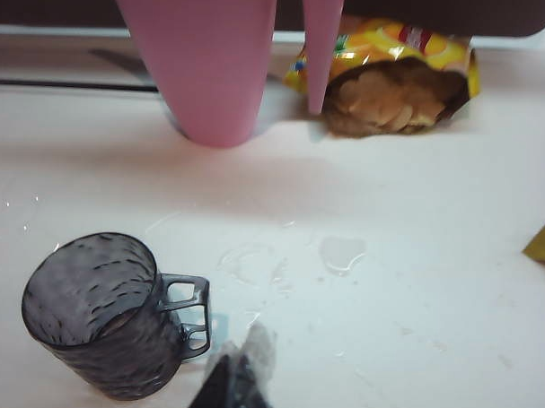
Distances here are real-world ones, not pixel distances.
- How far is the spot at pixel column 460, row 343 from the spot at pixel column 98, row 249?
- Just about 26.7 centimeters.
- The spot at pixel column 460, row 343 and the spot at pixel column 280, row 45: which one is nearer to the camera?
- The spot at pixel column 460, row 343.
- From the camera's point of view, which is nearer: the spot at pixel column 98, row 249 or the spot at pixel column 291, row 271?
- The spot at pixel column 98, row 249, it seems.
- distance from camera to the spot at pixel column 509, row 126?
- About 46.5 centimeters.
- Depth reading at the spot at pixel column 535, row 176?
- Around 41.3 centimeters.
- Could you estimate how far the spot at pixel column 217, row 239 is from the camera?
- 38.0 centimeters, roughly.
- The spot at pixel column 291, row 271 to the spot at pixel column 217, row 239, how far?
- Best guess: 7.6 centimeters.
